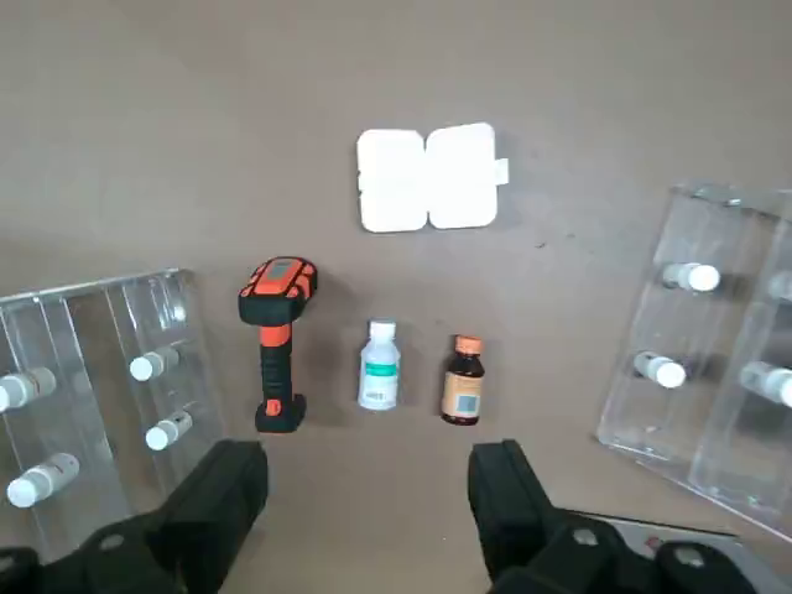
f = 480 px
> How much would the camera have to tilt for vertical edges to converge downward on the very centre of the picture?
Approximately 8°
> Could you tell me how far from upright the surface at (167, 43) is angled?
Approximately 90°
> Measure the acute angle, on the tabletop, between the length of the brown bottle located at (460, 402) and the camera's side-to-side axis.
Approximately 85°
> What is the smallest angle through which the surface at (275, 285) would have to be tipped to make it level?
Approximately 70°
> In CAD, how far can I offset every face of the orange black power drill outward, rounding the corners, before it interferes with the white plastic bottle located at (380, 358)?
Approximately 5.7cm
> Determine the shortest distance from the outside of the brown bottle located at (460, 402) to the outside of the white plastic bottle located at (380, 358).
Approximately 5.1cm
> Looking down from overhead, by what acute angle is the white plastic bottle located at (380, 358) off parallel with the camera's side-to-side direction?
Approximately 85°
